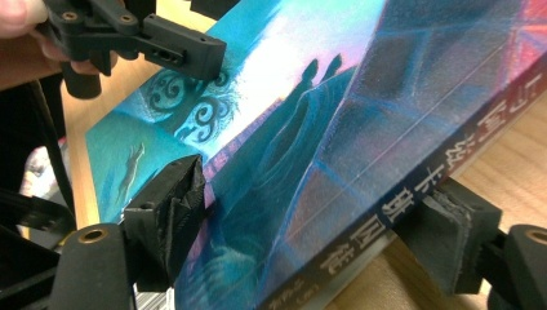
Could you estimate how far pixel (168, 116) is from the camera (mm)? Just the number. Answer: 163
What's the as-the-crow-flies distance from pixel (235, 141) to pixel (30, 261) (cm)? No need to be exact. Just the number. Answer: 38
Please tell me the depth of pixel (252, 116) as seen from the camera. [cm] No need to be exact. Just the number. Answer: 12
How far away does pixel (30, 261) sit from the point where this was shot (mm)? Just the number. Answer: 340
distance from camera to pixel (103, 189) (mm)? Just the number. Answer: 163
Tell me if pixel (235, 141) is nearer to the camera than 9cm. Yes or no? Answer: No
